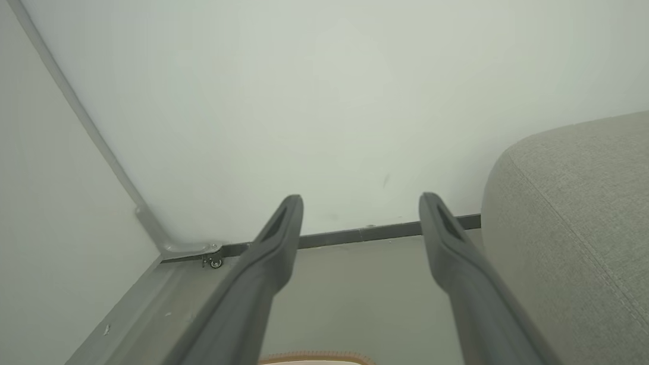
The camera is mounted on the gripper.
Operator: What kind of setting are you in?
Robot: You are indoors, facing the corner of a room with plain white walls and a grey floor.
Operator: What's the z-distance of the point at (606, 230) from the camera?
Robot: 0.258 meters
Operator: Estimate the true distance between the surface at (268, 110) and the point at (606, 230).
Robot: 0.670 meters
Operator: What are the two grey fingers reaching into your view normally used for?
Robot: Gripping and picking up objects
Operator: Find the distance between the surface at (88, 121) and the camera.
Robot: 0.850 meters
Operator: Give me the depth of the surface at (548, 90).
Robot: 0.588 meters
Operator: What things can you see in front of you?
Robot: I can see a grey fabric-covered piece, a small dark item in the corner, the edge of a pale object with a tan-orange rim, and a pipe or cable cover along the wall.
